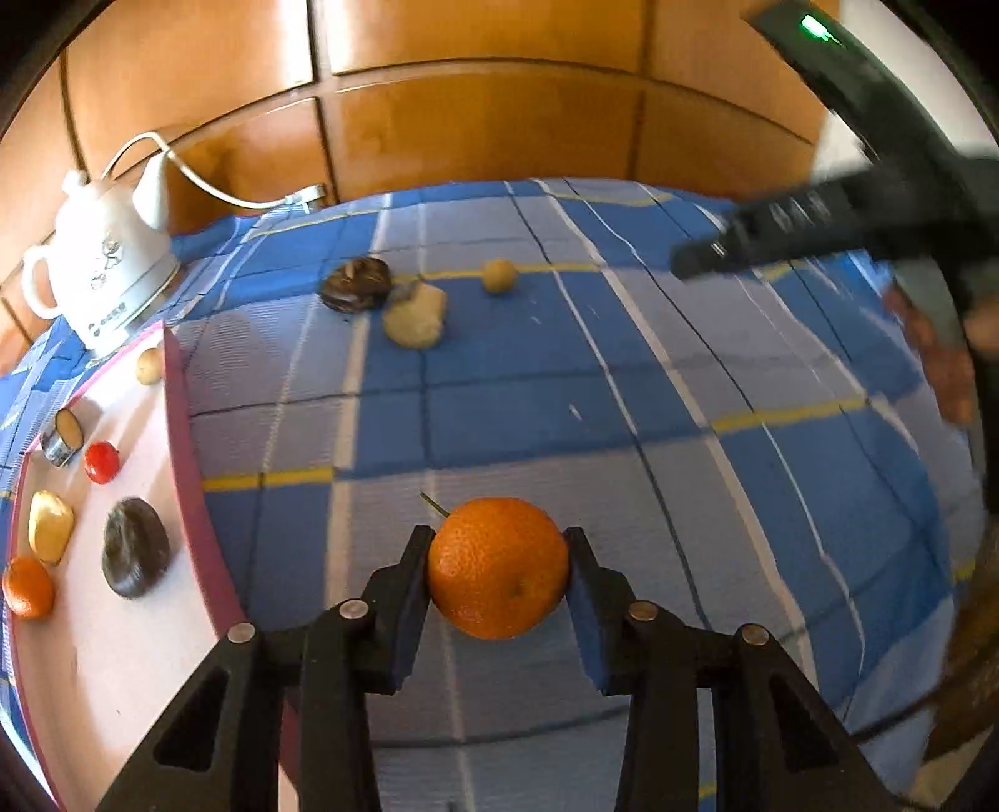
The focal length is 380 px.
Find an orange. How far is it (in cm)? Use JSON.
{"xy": [497, 567], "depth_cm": 8.9}
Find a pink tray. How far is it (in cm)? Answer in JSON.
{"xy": [181, 426], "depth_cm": 14.8}
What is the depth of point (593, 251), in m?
0.279
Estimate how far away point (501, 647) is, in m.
0.115
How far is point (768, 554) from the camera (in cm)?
13.0
